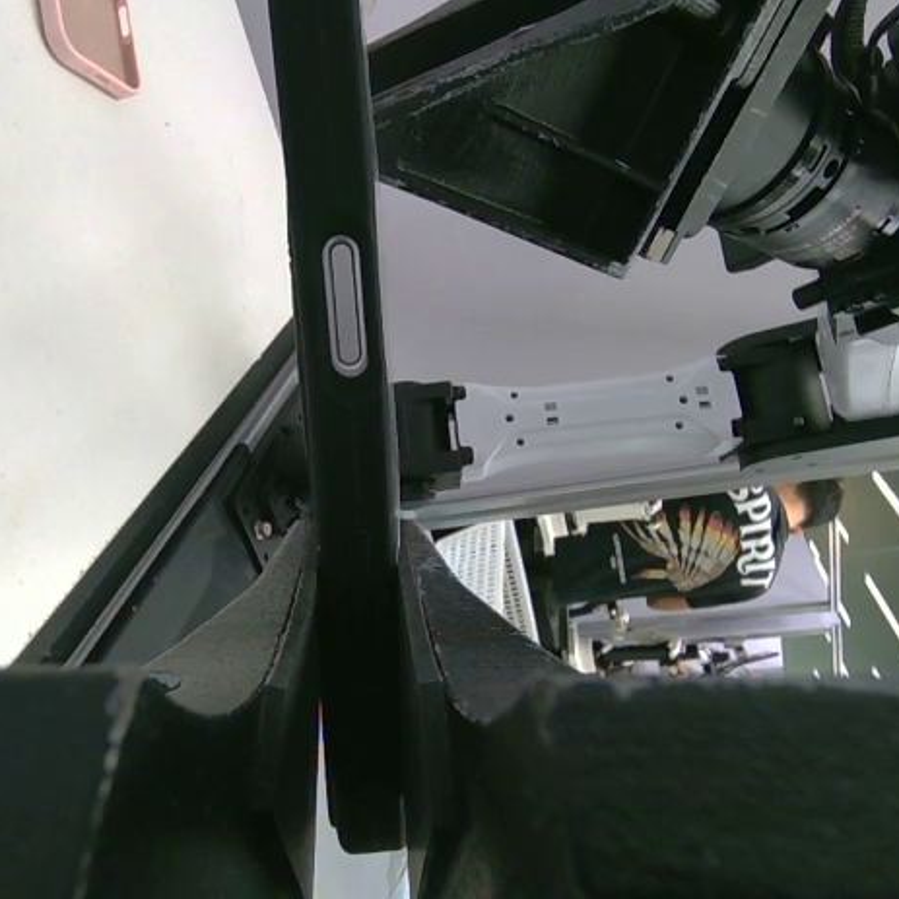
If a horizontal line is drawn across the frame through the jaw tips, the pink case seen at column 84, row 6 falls above it.
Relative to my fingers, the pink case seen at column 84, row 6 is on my left.
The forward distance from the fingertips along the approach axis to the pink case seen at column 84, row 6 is 16 inches.
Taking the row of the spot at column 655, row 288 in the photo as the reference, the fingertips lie below it.
